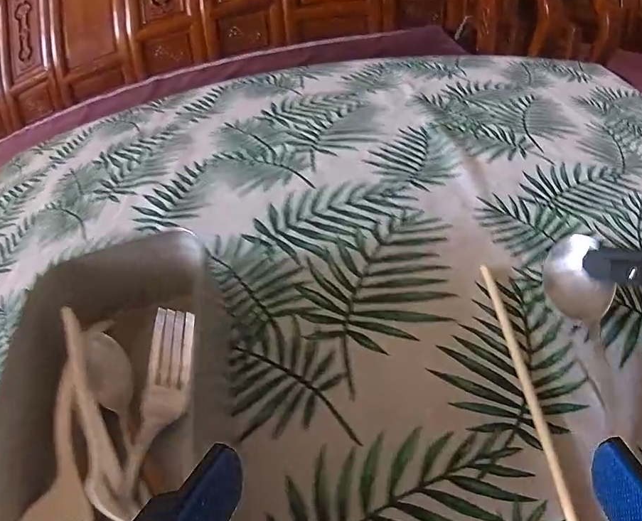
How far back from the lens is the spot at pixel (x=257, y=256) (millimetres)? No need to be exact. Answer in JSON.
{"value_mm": 288}

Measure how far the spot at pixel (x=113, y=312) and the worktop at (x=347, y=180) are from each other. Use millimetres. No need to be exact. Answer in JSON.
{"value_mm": 199}

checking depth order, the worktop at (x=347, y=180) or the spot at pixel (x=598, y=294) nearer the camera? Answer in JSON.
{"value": "spot at pixel (x=598, y=294)"}

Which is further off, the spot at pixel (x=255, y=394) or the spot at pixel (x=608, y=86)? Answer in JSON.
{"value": "spot at pixel (x=608, y=86)"}

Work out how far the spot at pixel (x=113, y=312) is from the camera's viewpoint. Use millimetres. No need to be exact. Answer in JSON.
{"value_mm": 261}

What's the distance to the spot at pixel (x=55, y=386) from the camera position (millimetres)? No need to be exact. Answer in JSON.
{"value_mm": 219}

